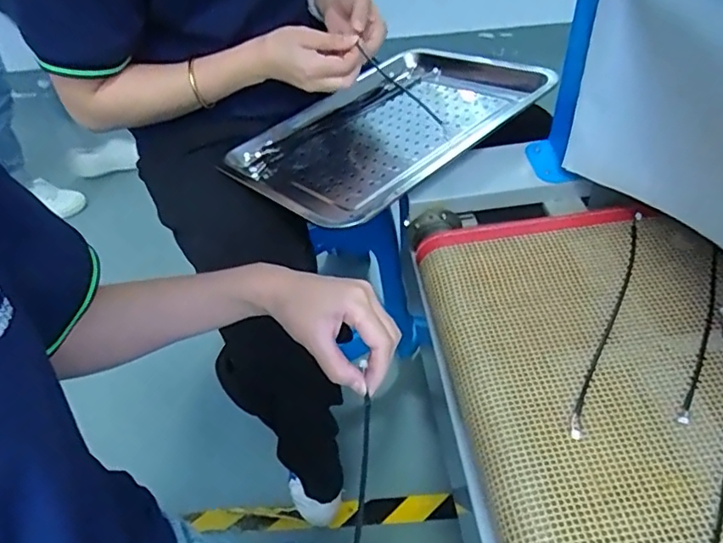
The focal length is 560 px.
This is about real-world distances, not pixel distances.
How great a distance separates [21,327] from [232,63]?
0.482 metres

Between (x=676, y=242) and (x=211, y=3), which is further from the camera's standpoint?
(x=211, y=3)

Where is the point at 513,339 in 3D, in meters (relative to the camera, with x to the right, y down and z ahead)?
(0.141, 0.063, 0.515)

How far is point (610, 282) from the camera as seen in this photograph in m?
0.543

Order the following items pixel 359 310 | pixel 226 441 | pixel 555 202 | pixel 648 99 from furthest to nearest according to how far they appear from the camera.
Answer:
pixel 226 441
pixel 555 202
pixel 648 99
pixel 359 310

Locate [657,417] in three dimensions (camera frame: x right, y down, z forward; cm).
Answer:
(23.6, 11.7, 44.5)

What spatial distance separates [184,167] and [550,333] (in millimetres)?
524

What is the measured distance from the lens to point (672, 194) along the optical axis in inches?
20.22

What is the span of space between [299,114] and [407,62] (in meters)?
0.217

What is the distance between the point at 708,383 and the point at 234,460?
84.9 cm

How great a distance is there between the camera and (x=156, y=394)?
27.68 inches

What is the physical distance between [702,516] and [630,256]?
257 millimetres

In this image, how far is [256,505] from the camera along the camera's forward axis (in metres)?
1.026

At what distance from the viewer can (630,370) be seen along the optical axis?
47.7cm

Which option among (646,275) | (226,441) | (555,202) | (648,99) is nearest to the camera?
(648,99)

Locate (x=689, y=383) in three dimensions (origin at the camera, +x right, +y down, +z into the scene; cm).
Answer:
(27.3, 9.3, 46.5)

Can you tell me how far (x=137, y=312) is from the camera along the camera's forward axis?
42.2 centimetres

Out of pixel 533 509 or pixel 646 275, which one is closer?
pixel 533 509

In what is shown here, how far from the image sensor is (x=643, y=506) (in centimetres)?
40.3

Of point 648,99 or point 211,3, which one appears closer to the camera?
point 648,99

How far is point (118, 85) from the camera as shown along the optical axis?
27.39 inches

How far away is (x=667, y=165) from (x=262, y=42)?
1.541 ft

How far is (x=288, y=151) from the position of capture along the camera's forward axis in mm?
778
